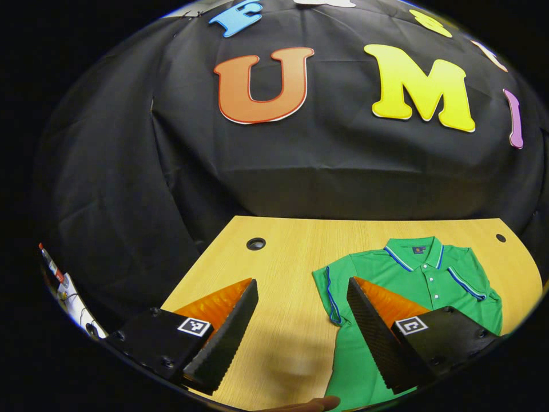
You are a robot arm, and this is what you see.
I'd like to know how much farther the surface at (355, 105) is than the shirt seen at (427, 274) from where the camera is. 9.8 centimeters
Of the surface at (183, 266) and the surface at (363, 247), which is a longer way from the camera? The surface at (183, 266)
What's the range from the camera to the surface at (151, 225)? 52.9 centimeters
What depth does the camera see the surface at (344, 206) at? 51.4 centimeters
